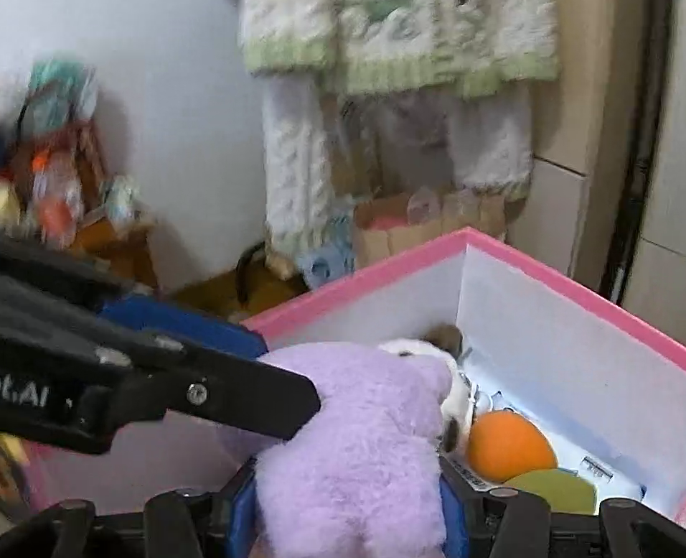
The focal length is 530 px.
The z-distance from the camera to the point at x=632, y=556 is 62 millimeters.
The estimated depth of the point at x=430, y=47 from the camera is 807 millimeters.
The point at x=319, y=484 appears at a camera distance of 120 millimeters.
